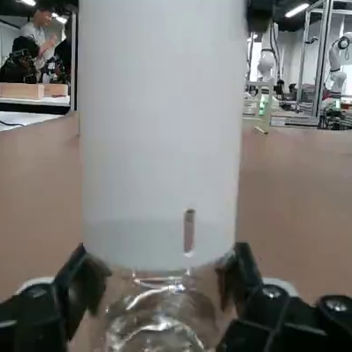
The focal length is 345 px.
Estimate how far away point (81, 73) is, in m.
0.116
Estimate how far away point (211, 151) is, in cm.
11.4
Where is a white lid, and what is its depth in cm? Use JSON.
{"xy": [162, 105], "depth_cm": 10.6}
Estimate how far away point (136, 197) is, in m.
0.111
